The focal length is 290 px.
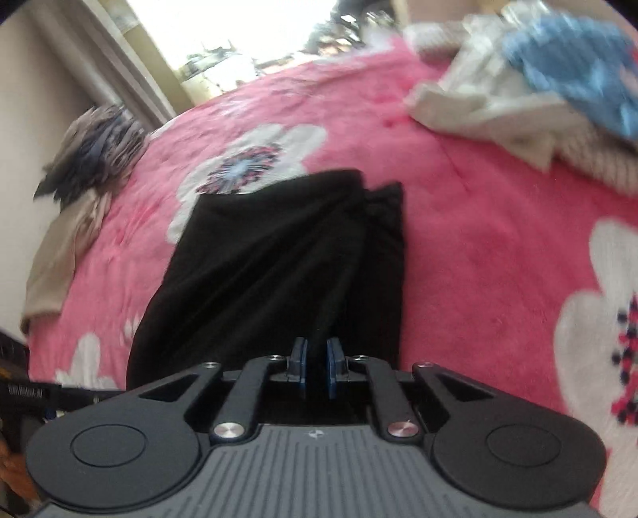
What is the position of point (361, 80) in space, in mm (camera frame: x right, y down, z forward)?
(75, -339, 438)

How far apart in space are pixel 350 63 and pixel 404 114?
27.6 cm

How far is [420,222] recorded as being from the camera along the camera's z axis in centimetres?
23.8

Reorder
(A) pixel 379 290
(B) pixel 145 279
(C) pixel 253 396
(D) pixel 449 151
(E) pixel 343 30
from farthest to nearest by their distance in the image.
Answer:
(E) pixel 343 30 → (B) pixel 145 279 → (D) pixel 449 151 → (A) pixel 379 290 → (C) pixel 253 396

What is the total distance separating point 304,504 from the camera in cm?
3.7

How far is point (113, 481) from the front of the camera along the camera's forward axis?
0.033m

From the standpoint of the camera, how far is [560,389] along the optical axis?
13.3 centimetres

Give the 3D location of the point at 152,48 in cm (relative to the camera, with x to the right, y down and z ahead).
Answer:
(-101.9, -139.0, 122.2)

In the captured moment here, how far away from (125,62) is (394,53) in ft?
4.949

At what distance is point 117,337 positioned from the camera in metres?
0.297

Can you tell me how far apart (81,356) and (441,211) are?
1.532 ft

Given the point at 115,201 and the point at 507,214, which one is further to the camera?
the point at 115,201

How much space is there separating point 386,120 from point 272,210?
0.668ft

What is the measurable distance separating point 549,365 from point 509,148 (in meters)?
0.220

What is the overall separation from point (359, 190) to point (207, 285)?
0.149m

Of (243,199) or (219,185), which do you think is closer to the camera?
(243,199)

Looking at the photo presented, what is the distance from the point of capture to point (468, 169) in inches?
9.92

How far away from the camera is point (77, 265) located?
424 millimetres

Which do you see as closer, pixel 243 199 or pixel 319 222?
pixel 319 222

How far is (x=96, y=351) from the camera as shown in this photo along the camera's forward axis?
0.979ft

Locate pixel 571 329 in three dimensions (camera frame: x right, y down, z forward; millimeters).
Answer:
(172, 37, 148)

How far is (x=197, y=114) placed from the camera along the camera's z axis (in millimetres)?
647

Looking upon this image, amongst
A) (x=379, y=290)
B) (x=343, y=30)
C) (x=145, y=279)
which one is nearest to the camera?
(x=379, y=290)
